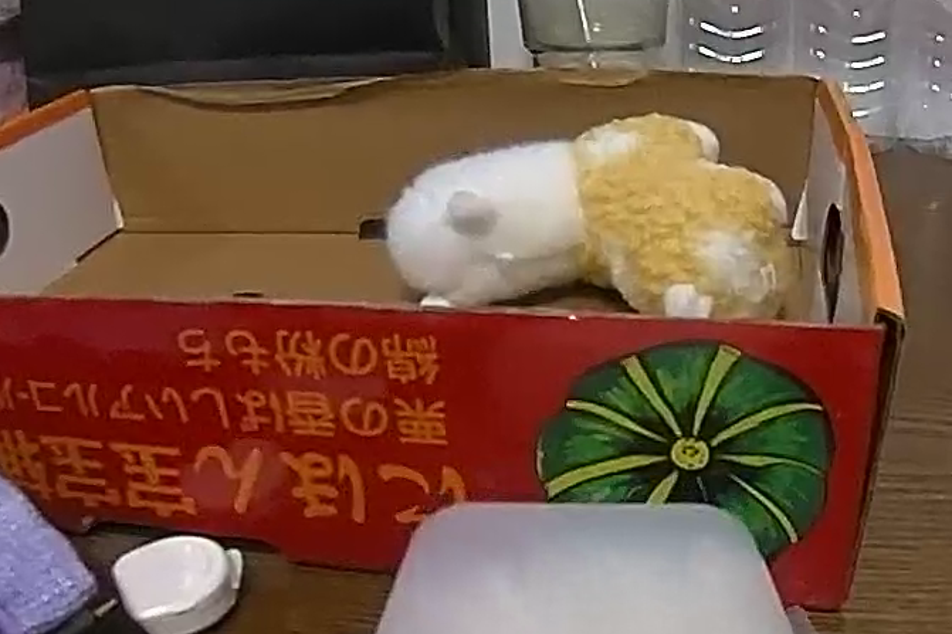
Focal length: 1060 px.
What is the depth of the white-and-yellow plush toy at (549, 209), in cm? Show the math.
Physical span: about 13.0 cm
Edges: (395, 202), (788, 222)
Apparent span = sqrt((788 - 395)^2 + (222 - 202)^2) = 394 px
Distance from the camera = focal length * physical span / apparent span = 1060 * 13.0 / 394 = 35.0 cm
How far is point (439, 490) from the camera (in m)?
0.224
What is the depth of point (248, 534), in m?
0.241
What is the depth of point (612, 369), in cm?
20.2
